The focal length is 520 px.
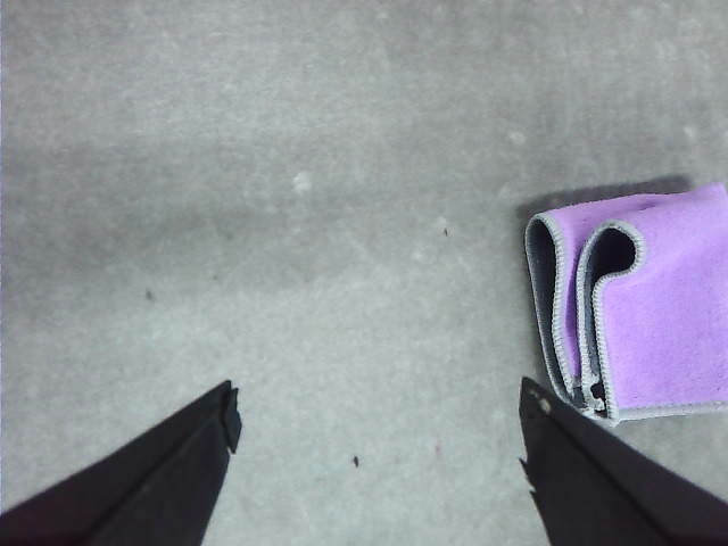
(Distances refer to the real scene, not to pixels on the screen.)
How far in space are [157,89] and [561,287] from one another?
219 millimetres

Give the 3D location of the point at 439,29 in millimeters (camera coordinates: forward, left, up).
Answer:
(283, -33, 133)

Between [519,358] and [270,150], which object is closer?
[270,150]

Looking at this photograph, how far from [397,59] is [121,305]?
18.2cm

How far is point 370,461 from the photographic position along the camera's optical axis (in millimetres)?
258

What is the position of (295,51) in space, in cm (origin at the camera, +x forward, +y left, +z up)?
(25.7, 4.1, 10.9)

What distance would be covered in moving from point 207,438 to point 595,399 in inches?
8.96

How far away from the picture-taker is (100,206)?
0.226 metres

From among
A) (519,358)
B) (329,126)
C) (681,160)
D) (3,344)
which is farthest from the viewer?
(681,160)

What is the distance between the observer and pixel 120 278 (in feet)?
0.744

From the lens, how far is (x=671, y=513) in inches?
2.93

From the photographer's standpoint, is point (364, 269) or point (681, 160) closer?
point (364, 269)

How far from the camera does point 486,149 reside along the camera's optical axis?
288 millimetres

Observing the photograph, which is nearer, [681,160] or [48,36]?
[48,36]

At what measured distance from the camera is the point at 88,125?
22.6 centimetres

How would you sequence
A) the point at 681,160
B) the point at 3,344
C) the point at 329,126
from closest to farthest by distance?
the point at 3,344 < the point at 329,126 < the point at 681,160

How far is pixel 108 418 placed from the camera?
222 millimetres

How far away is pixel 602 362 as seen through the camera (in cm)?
28.1

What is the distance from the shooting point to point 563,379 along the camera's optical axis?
28.8cm

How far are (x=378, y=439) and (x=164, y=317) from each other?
11.8 centimetres

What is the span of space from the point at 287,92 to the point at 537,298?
0.172m

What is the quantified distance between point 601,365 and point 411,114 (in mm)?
170

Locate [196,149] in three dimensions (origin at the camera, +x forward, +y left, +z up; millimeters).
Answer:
(240, 84, 57)
